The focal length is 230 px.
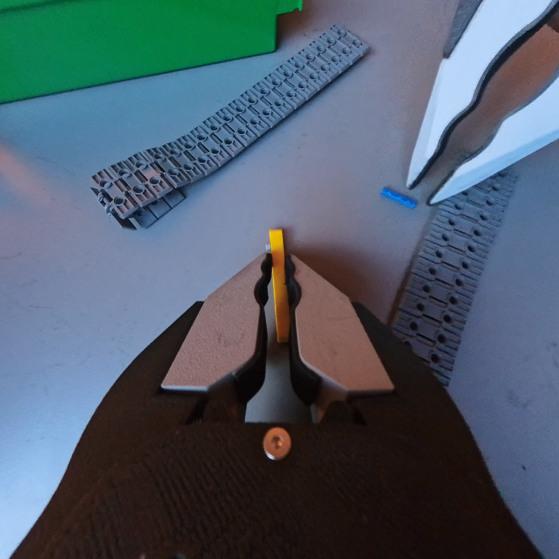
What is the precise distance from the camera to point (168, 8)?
15.5cm

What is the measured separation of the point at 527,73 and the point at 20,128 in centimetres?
40.1

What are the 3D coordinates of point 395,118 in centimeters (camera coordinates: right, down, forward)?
(8.8, -12.3, 17.8)

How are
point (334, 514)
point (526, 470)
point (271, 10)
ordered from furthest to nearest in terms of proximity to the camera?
point (271, 10)
point (526, 470)
point (334, 514)

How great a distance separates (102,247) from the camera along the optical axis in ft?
0.52

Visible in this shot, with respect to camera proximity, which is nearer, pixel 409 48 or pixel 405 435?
pixel 405 435

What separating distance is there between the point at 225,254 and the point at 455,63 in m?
0.16

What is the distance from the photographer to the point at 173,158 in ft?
0.54

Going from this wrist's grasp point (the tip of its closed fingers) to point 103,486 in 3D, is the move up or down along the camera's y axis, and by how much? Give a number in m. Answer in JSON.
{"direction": "down", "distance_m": 0.054}

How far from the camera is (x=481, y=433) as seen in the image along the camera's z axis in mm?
128

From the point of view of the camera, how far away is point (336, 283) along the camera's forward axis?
0.15 m

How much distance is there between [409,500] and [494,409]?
0.441ft

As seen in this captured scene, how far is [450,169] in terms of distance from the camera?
0.17 m

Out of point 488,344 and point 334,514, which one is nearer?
point 334,514

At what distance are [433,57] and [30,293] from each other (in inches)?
13.68

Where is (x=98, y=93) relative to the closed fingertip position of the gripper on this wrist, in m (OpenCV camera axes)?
(-0.147, -0.136, 0.039)

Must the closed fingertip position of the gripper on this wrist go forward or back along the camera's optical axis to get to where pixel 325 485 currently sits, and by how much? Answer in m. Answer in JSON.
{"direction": "back", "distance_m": 0.108}

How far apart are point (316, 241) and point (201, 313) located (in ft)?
0.31

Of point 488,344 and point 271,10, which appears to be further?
point 271,10

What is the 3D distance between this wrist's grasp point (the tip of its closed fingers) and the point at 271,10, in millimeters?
178

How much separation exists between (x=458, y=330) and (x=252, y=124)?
0.635 ft

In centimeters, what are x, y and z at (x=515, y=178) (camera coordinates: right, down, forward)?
(16.2, -7.0, 16.2)

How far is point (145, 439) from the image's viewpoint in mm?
54

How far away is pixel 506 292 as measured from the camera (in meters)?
0.14

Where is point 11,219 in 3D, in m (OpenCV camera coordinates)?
(-0.190, -0.043, 0.166)

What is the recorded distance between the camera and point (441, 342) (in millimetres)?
136

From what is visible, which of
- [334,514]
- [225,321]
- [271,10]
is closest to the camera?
[334,514]
